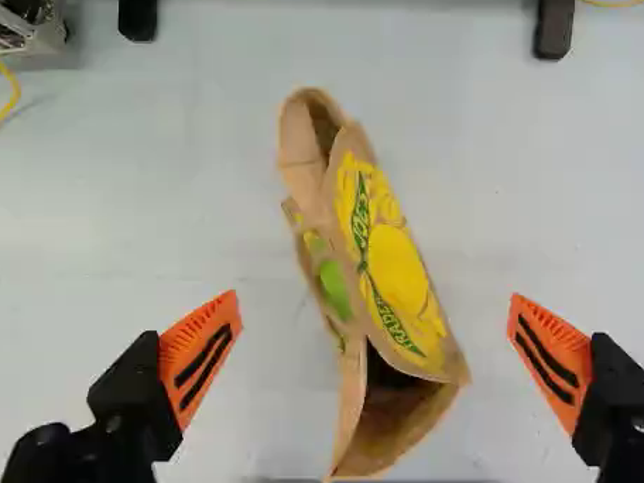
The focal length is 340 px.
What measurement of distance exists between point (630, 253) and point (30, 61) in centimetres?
137.0

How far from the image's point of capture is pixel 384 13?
70.1 centimetres

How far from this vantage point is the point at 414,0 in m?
0.69

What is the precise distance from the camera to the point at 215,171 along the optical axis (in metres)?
0.76

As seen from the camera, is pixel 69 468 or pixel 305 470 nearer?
pixel 69 468

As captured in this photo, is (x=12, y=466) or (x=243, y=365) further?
(x=243, y=365)

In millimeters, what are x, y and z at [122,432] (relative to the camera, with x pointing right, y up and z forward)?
(-60, -58, 115)

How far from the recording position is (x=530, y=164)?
65.5cm

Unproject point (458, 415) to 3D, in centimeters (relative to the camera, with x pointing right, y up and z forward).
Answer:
(28.1, -36.0, 67.7)

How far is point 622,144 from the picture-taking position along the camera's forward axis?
624 mm

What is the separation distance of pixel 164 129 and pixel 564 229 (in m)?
0.88

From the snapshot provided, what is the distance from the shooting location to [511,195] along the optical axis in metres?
0.66

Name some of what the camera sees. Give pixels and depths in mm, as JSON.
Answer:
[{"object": "bag", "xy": [396, 260], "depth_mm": 567}]

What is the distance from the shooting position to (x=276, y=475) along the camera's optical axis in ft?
2.42

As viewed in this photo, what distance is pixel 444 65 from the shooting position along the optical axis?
68.2 cm

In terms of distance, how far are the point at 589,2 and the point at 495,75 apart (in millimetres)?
272

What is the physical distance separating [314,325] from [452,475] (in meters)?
0.42

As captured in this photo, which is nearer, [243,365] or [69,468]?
[69,468]
